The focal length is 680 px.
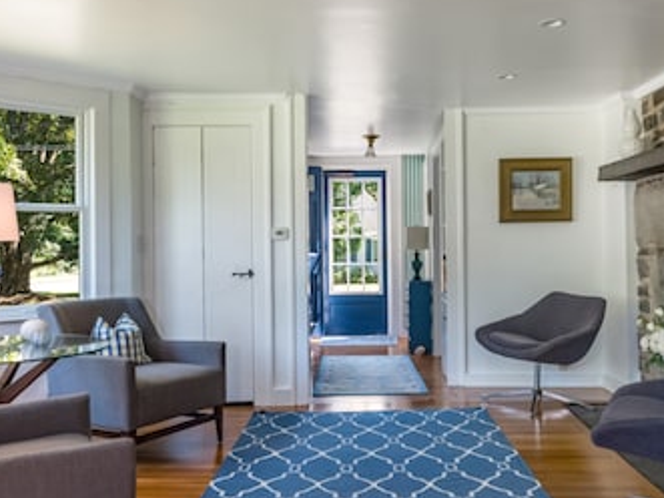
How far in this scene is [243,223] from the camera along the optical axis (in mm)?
4827

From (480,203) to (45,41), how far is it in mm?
3262

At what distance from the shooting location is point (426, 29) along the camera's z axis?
3278 mm

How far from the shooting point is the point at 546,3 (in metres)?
2.95

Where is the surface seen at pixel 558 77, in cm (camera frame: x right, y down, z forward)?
(143, -108, 431)

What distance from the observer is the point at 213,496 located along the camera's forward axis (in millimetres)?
3077

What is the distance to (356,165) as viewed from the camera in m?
8.22

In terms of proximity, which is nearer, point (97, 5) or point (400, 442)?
point (97, 5)

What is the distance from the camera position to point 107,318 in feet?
13.2

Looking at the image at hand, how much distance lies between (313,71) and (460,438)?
7.55ft

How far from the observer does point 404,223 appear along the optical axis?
809 centimetres

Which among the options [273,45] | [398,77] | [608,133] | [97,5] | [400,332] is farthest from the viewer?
[400,332]

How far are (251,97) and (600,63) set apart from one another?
89.5 inches

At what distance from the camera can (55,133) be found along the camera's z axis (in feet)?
14.2

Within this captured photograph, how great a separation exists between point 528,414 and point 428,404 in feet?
2.23

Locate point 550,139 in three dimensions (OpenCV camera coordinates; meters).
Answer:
(1.68, -0.84, 5.26)

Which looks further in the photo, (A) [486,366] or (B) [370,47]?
(A) [486,366]

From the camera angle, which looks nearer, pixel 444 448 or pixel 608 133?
pixel 444 448

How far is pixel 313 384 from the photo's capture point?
550 centimetres

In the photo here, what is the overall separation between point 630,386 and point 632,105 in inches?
98.2

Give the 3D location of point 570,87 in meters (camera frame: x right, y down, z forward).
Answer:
(1.61, -1.09, 4.60)

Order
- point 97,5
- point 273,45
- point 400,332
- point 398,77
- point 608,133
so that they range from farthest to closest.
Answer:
point 400,332 > point 608,133 > point 398,77 > point 273,45 > point 97,5

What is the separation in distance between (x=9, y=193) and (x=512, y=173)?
11.7ft
